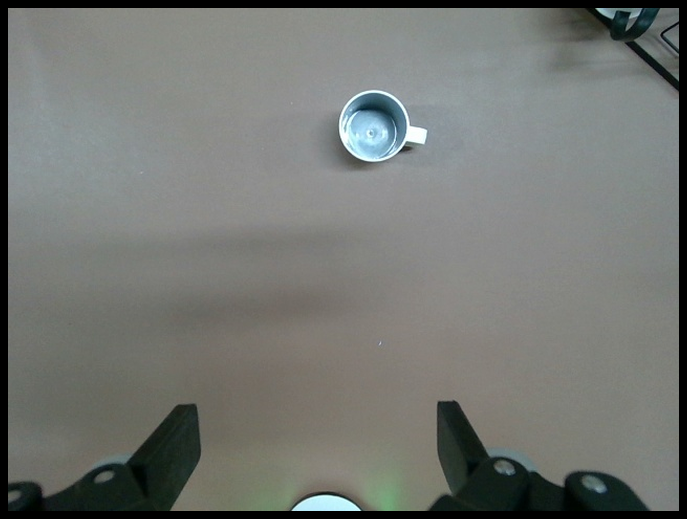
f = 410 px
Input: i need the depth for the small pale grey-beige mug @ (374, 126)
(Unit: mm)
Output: Approx. 552mm.
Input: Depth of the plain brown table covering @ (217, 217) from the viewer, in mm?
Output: Approx. 600mm.
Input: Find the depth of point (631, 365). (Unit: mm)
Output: Approx. 635mm.
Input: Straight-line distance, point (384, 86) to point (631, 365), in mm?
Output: Approx. 574mm.
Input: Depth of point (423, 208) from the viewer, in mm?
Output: Approx. 590mm.
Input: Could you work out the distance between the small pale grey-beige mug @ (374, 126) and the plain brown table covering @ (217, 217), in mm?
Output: Approx. 262mm.
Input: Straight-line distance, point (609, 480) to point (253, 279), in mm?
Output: Approx. 563mm.
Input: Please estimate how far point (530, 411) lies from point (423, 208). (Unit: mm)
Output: Approx. 379mm.
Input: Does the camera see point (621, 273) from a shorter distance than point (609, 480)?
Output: No.
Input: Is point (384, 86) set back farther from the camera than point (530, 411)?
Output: No.
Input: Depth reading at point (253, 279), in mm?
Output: Approx. 619mm.
